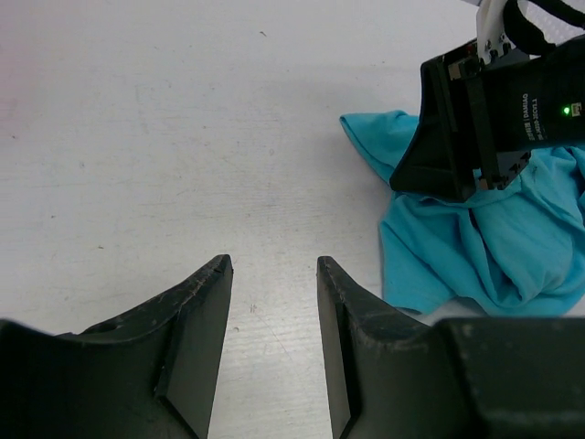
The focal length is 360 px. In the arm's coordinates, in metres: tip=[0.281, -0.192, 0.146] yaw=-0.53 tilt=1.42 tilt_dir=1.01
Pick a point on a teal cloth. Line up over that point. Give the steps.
Teal cloth: at (516, 261)
Spot straight below the gripper: (242, 336)
Offset right in the picture ≈ 0.215 m
Offset up in the picture ≈ 0.061 m
Picture right, in the arm's axes = (cos(yaw), sin(yaw)) = (cos(-0.53), sin(-0.53)) = (0.863, -0.506)
Picture up, in the arm's axes = (-sin(yaw), cos(yaw)) = (0.506, 0.863)
Move = offset right · picture right + offset up · picture up = 0.215 · (0.863, -0.506) + 0.061 · (0.506, 0.863) = (0.216, -0.056) m
New position = tip + move = (0.281, -0.192) + (0.216, -0.056) = (0.497, -0.248) m
Distance to move = √(0.216² + (-0.056)²) = 0.223 m
Lined up already (within 0.02 m)? 0.223 ≥ 0.02, so no
